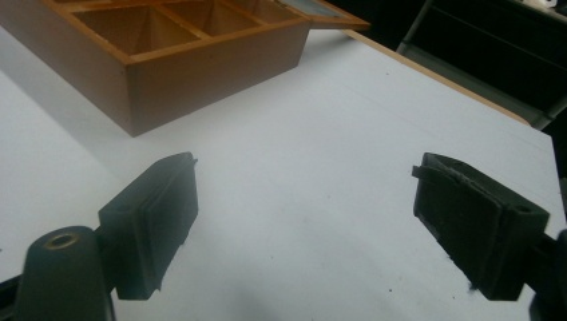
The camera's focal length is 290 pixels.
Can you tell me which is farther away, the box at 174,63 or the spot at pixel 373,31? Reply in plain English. Of the box at 174,63 and the spot at pixel 373,31, the one with the larger depth is the spot at pixel 373,31.
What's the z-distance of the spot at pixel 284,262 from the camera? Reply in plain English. Seen from the camera, the spot at pixel 284,262 lies at a depth of 5.9 inches.
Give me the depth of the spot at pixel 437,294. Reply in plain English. The spot at pixel 437,294 sits 6.3 inches from the camera.
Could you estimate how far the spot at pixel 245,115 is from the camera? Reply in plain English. Looking through the camera, the spot at pixel 245,115 is about 9.0 inches away.
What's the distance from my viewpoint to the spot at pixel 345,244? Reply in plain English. From the viewpoint of this photo, the spot at pixel 345,244 is 6.6 inches away.
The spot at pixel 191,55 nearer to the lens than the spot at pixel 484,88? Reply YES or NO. YES
